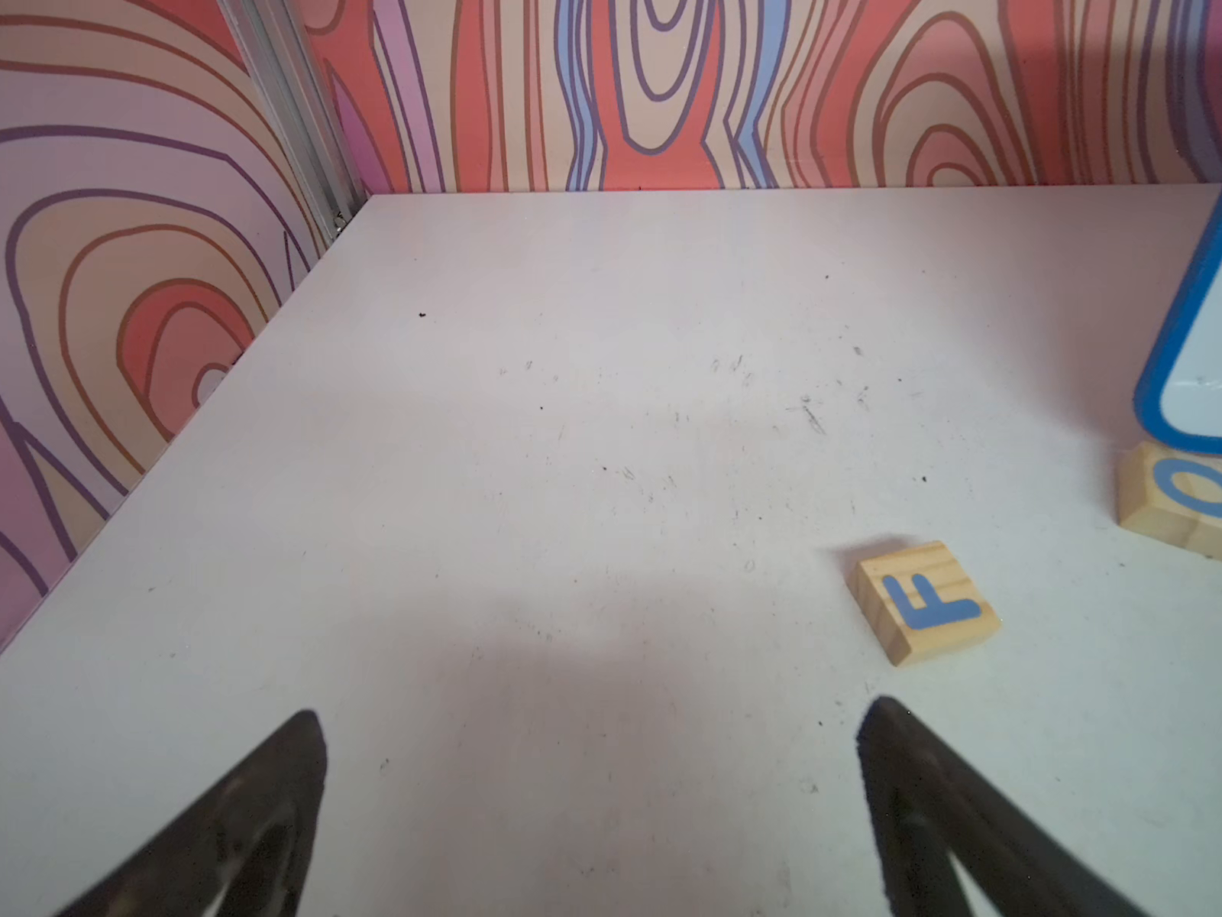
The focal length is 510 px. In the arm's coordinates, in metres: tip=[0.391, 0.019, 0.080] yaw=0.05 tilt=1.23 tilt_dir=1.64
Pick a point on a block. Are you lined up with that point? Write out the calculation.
Block: at (929, 613)
Spot straight below the gripper: (585, 819)
Error right in the picture ≈ 0.106 m
Error up in the picture ≈ 0.045 m
Picture right, in the arm's axes = (cos(yaw), sin(yaw)) = (cos(0.05), sin(0.05)) = (0.999, 0.050)
Picture up, in the arm's axes = (-sin(yaw), cos(yaw)) = (-0.050, 0.999)
Move = error right · picture right + error up · picture up = 0.106 · (0.999, 0.050) + 0.045 · (-0.050, 0.999) = (0.104, 0.050) m
New position = tip + move = (0.391, 0.019) + (0.104, 0.050) = (0.495, 0.069) m
Length of the move = √(0.104² + 0.050²) = 0.115 m
Lined up (within 0.02 m)? 0.115 ≥ 0.02, so no
